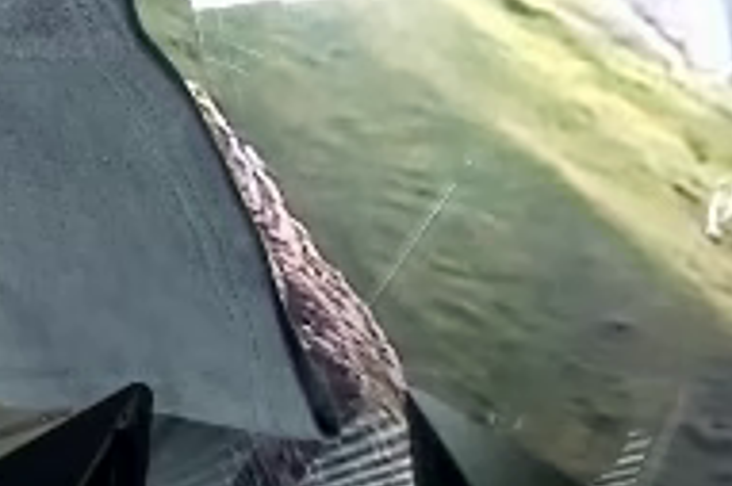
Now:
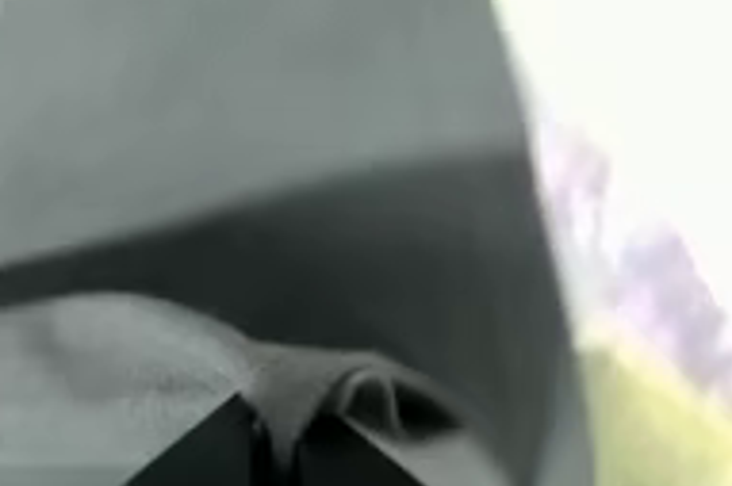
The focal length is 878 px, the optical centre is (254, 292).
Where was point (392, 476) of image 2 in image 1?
on the gripper
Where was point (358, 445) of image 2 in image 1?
on the gripper
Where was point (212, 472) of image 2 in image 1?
on the gripper
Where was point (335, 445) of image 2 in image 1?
on the gripper
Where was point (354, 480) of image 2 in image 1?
on the gripper
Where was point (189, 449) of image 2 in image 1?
on the gripper
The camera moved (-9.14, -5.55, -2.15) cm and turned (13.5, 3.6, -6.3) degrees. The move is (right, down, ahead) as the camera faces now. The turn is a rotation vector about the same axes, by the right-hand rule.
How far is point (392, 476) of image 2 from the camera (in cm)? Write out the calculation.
In image 1: it moves with the camera, so can't triangulate
Depth ~ 12.3 cm
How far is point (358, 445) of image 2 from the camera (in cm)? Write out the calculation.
In image 1: it moves with the camera, so can't triangulate
Depth ~ 13.4 cm
